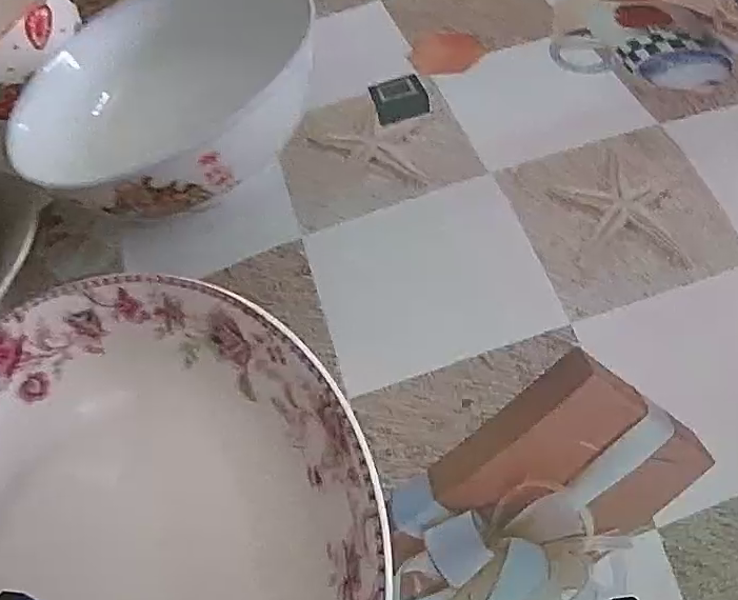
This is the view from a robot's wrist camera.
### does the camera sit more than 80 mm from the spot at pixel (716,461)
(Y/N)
Y

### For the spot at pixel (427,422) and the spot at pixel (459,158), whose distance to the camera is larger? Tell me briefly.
It would be the spot at pixel (459,158).

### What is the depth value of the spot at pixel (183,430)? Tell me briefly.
181 mm or so.

